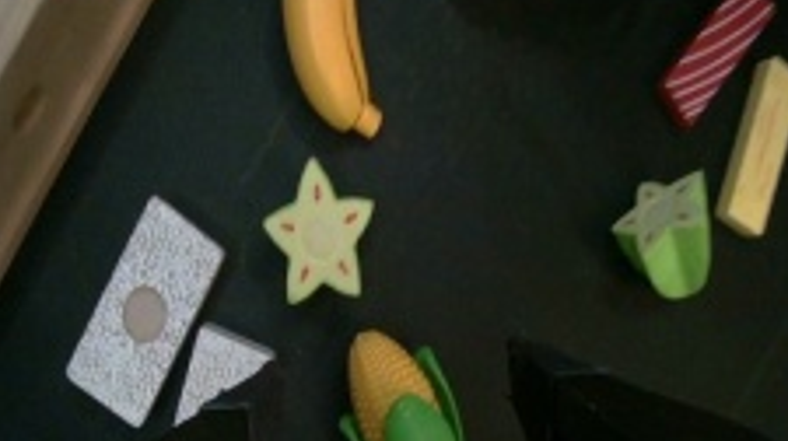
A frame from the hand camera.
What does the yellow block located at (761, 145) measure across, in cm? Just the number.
3
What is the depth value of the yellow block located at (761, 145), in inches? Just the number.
12
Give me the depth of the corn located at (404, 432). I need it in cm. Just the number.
24
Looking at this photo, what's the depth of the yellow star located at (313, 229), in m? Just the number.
0.24
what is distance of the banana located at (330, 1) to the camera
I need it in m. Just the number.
0.24
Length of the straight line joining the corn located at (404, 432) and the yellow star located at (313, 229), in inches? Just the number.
3
